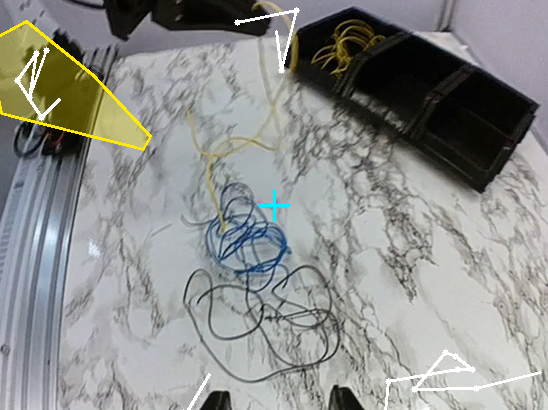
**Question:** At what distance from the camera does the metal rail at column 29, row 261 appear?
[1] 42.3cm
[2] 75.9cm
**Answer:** 1

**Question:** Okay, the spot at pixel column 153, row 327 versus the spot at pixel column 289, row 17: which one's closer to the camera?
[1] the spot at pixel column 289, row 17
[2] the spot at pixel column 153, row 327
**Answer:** 2

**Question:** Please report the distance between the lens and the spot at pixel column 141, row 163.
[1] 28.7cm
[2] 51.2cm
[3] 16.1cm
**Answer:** 2

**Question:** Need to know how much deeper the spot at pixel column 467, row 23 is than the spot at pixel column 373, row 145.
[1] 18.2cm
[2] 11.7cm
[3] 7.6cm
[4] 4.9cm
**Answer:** 1

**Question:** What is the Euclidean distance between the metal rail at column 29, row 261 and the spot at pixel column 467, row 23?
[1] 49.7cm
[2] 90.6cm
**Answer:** 2

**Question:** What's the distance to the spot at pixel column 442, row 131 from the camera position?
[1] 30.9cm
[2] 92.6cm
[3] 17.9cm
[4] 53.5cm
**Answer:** 4

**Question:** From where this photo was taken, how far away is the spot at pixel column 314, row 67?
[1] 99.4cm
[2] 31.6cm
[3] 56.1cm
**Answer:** 3

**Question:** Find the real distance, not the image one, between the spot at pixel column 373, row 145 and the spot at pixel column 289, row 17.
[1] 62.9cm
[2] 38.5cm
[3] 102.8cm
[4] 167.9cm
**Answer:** 2

